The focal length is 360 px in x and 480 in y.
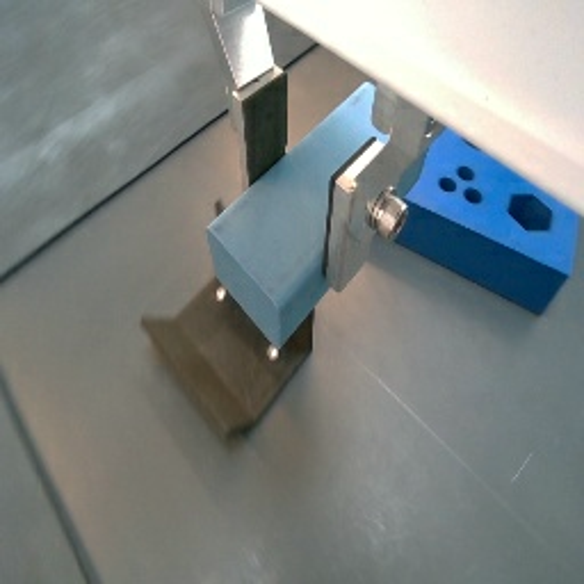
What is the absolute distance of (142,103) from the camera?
18.52 inches

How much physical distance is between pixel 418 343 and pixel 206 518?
0.226 meters

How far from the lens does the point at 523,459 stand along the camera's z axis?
0.967 ft

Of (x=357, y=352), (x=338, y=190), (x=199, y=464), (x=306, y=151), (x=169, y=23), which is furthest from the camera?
(x=169, y=23)

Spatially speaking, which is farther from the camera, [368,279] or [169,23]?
[169,23]

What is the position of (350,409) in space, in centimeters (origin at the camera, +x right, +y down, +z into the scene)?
(5.8, 7.9, 31.9)

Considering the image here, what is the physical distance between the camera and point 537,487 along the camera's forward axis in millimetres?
285

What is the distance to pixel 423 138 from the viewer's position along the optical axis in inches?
3.79

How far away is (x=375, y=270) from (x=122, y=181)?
12.92 inches

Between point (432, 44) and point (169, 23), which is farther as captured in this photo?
point (169, 23)

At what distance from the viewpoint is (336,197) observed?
107mm

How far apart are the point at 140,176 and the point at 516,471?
481 millimetres

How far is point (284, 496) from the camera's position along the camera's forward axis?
0.288 metres

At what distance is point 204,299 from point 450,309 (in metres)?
0.254

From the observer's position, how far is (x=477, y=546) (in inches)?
10.51

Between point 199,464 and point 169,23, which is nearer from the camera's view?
point 199,464

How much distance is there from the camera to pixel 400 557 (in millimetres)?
266

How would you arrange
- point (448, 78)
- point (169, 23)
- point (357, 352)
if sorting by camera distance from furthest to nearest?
1. point (169, 23)
2. point (357, 352)
3. point (448, 78)

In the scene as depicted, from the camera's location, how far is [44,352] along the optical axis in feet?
1.165

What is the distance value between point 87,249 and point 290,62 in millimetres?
389

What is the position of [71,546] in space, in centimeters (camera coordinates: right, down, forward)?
(-16.3, 14.6, 26.9)

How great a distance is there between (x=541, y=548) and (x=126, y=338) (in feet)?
1.253

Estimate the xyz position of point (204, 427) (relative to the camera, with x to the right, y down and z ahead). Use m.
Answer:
(-0.072, 0.091, 0.316)
